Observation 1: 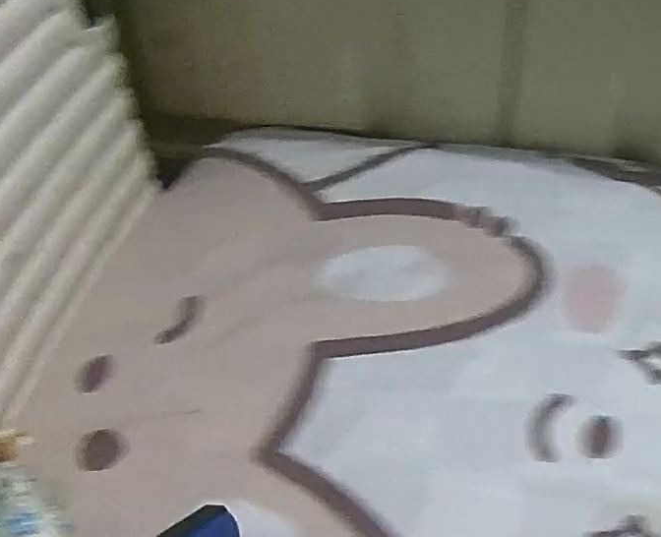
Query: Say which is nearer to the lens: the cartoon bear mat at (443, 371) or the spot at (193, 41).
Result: the cartoon bear mat at (443, 371)
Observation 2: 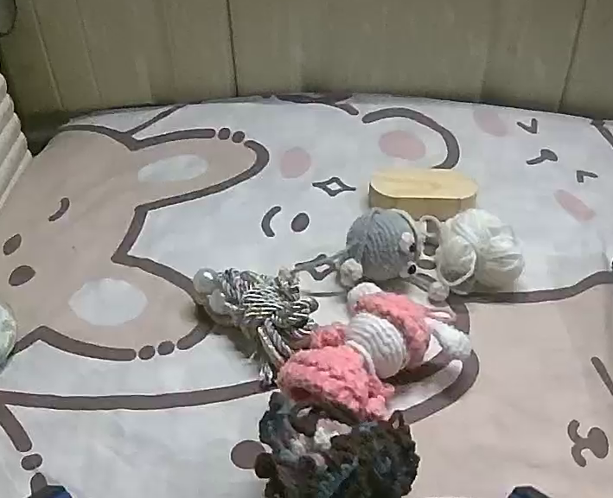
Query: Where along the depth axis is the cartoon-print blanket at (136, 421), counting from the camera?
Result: approximately 42.8 cm
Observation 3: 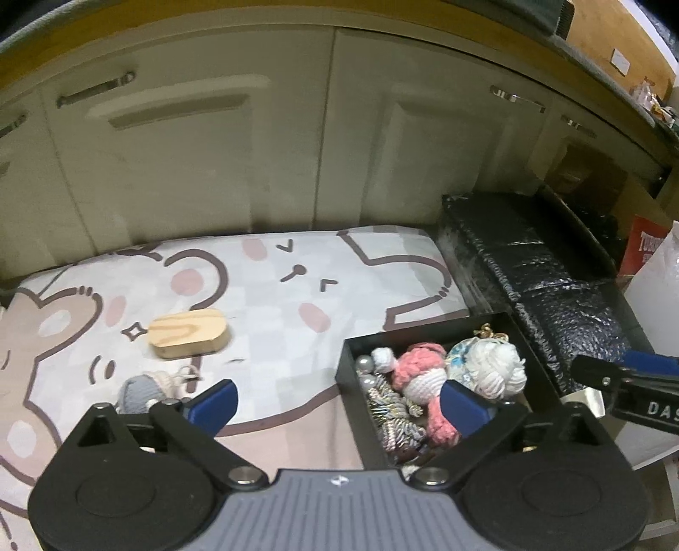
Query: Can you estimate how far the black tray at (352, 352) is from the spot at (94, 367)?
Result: approximately 29.5 cm
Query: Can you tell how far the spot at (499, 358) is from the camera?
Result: approximately 26.9 cm
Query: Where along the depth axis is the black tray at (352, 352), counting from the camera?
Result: approximately 28.4 cm
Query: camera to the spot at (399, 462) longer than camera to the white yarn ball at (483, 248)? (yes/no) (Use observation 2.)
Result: no
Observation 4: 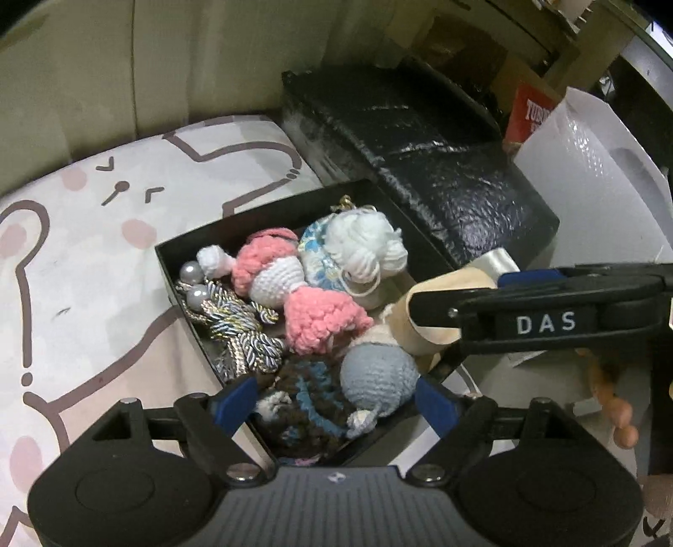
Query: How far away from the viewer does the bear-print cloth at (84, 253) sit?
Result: approximately 21.8 cm
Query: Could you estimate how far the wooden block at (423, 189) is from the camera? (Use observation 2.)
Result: approximately 52.3 cm
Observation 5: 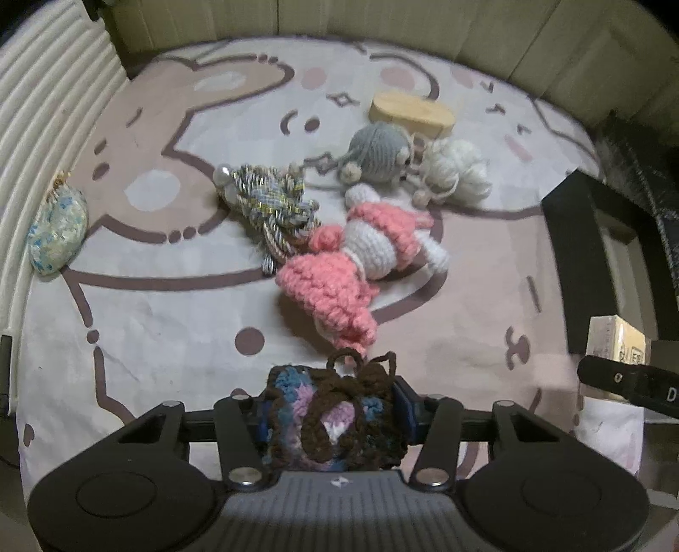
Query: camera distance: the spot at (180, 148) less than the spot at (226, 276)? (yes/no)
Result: no
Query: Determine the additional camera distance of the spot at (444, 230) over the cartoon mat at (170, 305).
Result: approximately 5.2 cm
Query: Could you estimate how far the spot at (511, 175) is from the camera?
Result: approximately 30.1 cm
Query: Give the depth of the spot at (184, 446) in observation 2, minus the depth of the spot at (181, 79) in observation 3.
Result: 17.5 cm
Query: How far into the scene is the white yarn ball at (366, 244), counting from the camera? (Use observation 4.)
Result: approximately 22.5 cm
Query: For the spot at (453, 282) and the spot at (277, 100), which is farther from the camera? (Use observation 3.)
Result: the spot at (453, 282)
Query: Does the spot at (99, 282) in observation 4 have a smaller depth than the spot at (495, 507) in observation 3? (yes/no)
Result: no
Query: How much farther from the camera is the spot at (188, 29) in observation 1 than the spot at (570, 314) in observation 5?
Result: 29.7 cm
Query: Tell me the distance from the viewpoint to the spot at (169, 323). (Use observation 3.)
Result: approximately 30.5 cm
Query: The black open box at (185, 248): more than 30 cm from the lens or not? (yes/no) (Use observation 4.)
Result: no
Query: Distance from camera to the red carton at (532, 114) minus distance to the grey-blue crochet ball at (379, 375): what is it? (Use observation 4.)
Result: approximately 18.2 cm
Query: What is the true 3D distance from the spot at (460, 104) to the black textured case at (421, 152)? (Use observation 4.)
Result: approximately 14.0 cm
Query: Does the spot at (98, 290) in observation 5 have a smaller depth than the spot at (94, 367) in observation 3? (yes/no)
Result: yes
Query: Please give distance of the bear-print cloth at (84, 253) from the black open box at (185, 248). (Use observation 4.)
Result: approximately 13.0 cm
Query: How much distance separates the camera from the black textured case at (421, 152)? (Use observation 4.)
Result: approximately 29.4 cm
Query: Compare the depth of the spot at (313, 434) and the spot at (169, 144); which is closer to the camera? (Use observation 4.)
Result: the spot at (313, 434)
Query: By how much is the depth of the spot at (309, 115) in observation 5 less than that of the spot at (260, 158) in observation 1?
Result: 21.2 cm
